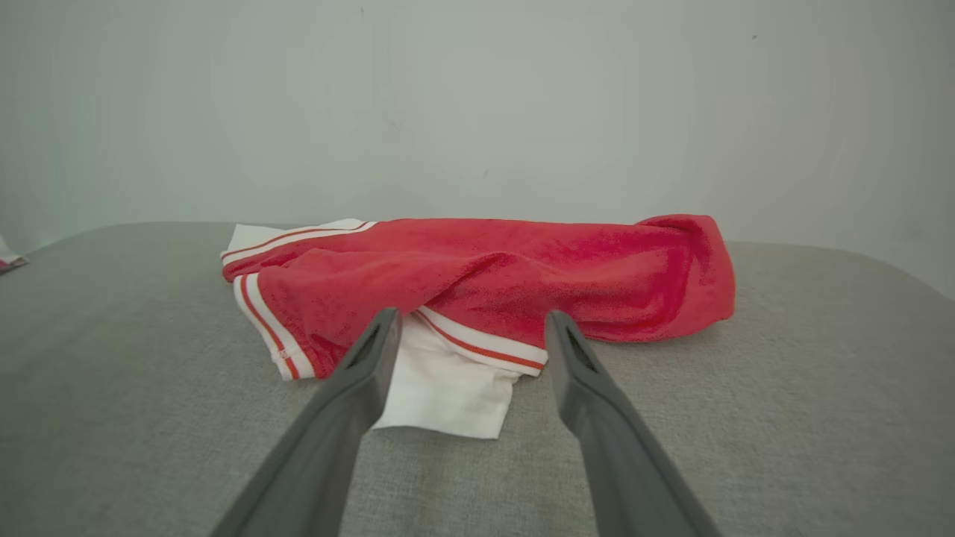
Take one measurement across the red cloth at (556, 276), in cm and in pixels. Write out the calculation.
True size ~ 27.3 cm
Edges: (269, 308), (729, 257)
Apparent size = sqrt((729 - 269)**2 + (308 - 257)**2) = 463 px
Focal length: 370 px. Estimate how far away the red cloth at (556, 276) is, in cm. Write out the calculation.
Depth = focal length * true size / apparent size = 370 * 27.3 / 463 = 21.8 cm
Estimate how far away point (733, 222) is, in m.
0.613
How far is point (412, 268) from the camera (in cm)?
19.5
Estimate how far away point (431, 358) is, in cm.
19.1
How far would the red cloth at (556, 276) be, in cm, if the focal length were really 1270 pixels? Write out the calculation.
Depth = focal length * true size / apparent size = 1270 * 27.3 / 463 = 74.9 cm
